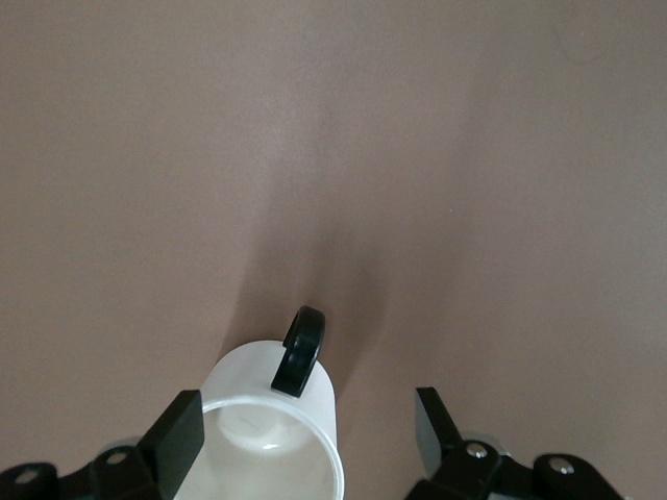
Q1. Relative to the gripper's current aim, how far over and up or down is the handle at pixel (304, 338) in centimetres? Number only. Use signs: + is right and up.
A1. (-0.5, +1.0)

Q2. Lateral offset, tool tip to the cup at pixel (267, 395) in centimetres? Number only. Use signs: + is right.
A2. -2.4

Q3. how far do I still have to push forward to be even with the cup at pixel (267, 395)
Report lengths in centimetres. Number only.
A3. 3.9

Q4. What's the depth to the handle at pixel (304, 338) in centimetres? Number only.
A4. 20.8

